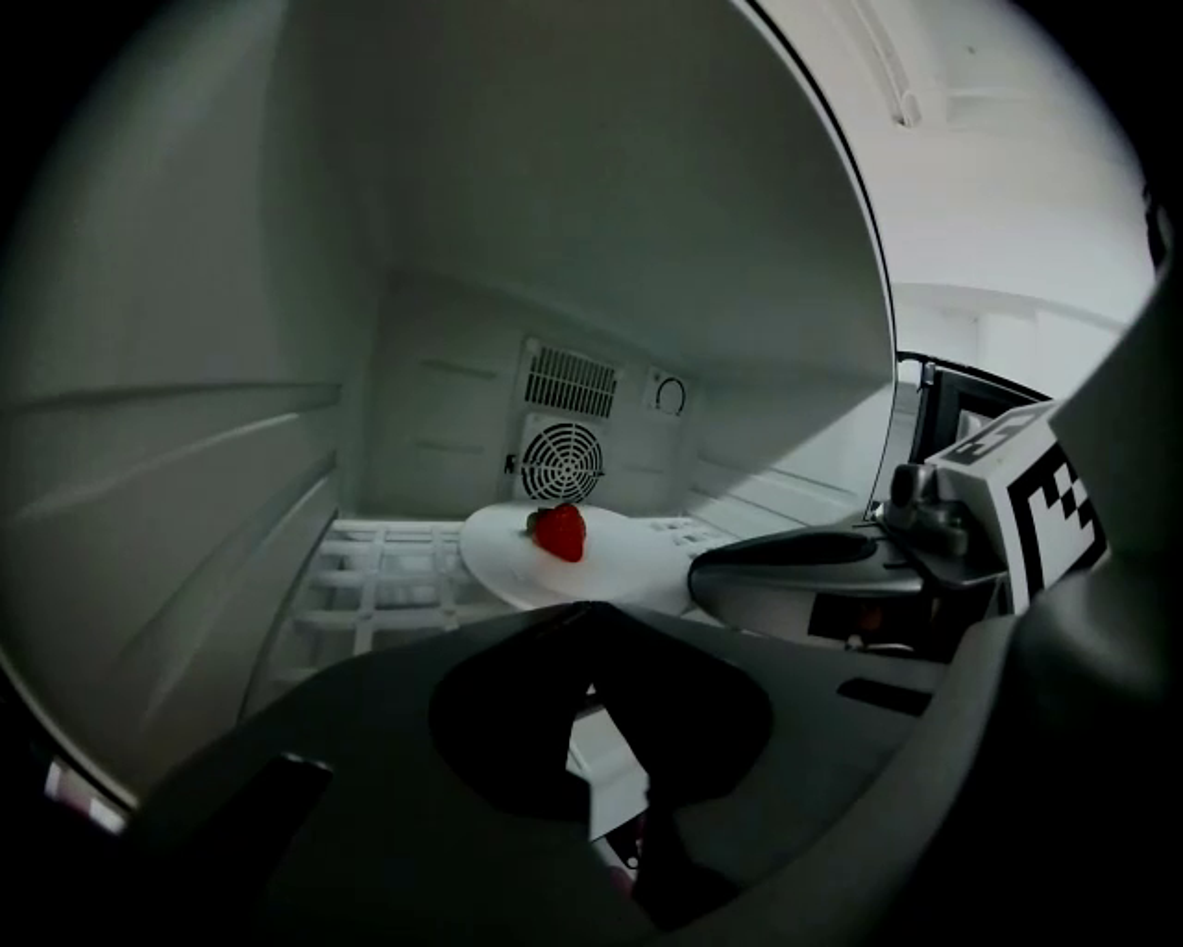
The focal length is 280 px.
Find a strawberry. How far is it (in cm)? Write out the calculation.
Pixel: (561, 531)
Endpoints: (531, 532), (585, 532)
Span in pixels = 585 - 531 = 54 px
Actual span ≈ 3.3 cm
Depth = focal length · actual span / span in pixels = 280 · 3.3 / 54 = 17.1 cm
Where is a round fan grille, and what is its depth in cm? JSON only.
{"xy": [564, 461], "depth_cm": 23.8}
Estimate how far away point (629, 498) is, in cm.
30.7
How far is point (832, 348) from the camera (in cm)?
15.4
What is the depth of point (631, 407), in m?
0.274
